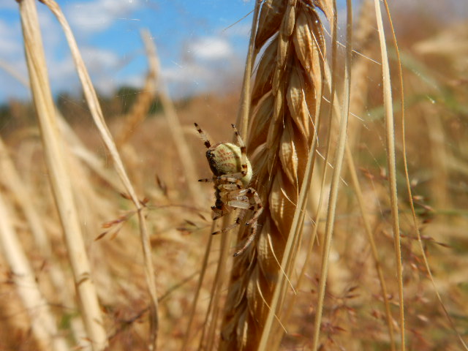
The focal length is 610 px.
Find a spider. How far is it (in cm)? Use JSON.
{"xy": [232, 184], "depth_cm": 9.4}
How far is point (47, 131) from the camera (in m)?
0.090
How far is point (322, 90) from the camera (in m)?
0.073
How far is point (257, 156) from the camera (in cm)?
7.7
